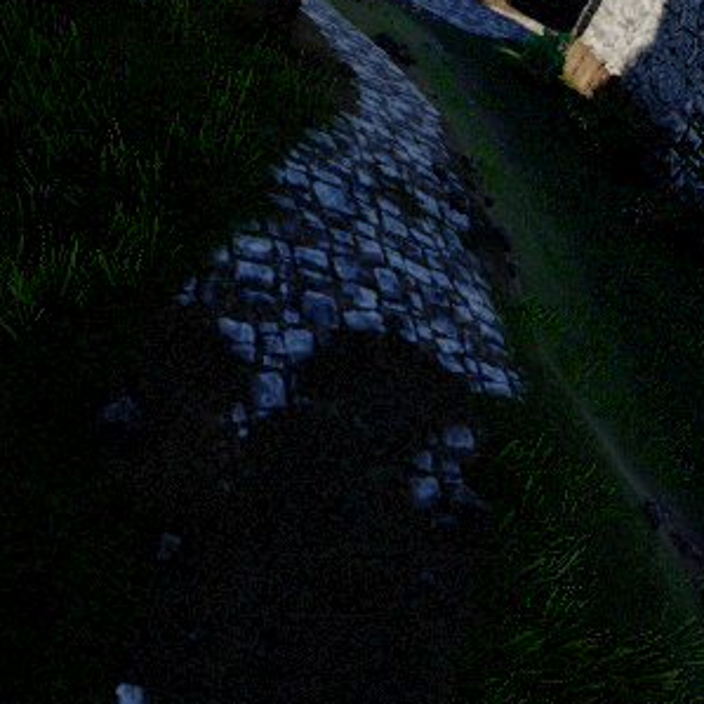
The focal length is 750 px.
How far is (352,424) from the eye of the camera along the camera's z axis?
6618 mm

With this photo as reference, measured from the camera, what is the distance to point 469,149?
51.8 feet

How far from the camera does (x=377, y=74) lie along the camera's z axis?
1292 centimetres

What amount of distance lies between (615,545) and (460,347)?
248 centimetres

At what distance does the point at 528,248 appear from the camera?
13.6 m

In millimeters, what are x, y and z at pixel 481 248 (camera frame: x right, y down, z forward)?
(1583, -1182, 9898)

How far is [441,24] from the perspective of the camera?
2637cm

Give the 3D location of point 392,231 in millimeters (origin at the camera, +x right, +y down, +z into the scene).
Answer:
(410, -1217, 8657)

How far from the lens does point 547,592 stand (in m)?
6.27

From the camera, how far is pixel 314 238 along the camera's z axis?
25.5 feet

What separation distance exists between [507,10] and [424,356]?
2694cm

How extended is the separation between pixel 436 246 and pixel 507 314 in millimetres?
1162

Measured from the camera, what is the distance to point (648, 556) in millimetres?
7533

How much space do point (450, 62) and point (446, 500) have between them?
57.5 ft

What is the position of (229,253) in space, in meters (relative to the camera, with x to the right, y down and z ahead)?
(-1.14, -0.84, 7.14)

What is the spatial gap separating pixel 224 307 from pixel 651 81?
21297 millimetres

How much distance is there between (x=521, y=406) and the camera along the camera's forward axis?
7.78 meters

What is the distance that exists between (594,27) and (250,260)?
23467 millimetres
